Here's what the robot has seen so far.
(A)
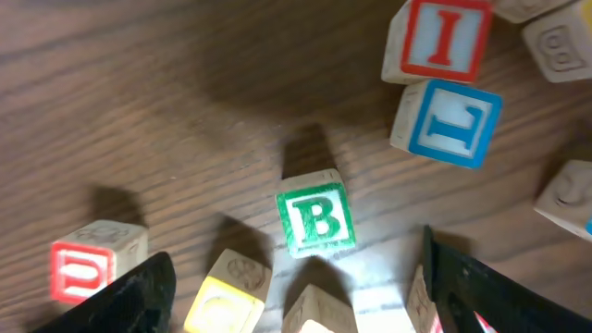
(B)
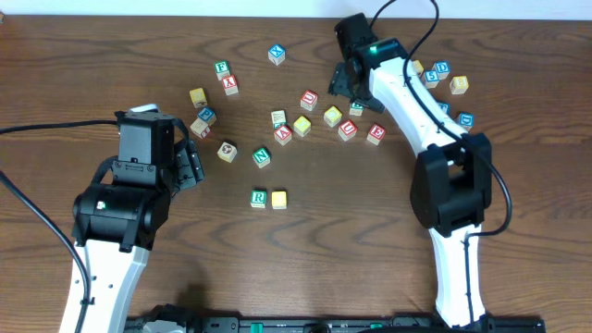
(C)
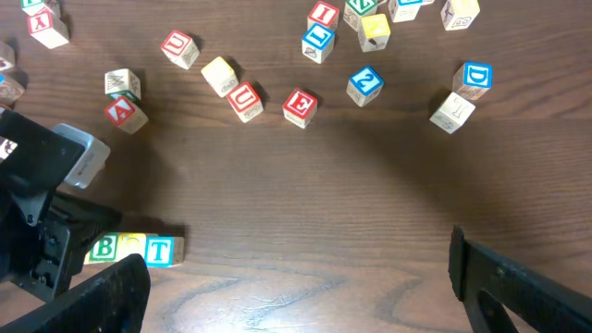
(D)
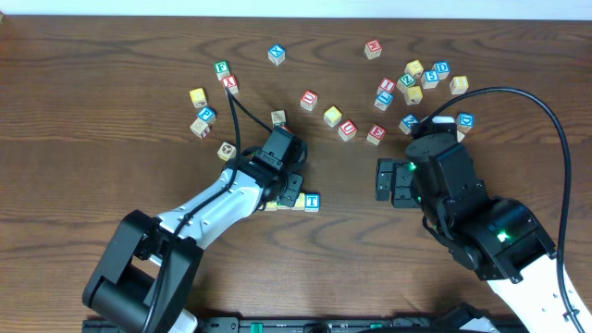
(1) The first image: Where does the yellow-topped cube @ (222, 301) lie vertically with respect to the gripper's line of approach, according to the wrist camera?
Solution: 42 mm down.
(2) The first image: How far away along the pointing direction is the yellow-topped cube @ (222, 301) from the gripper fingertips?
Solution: 27 mm.
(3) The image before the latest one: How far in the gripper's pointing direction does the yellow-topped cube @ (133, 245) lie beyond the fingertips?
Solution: 177 mm.
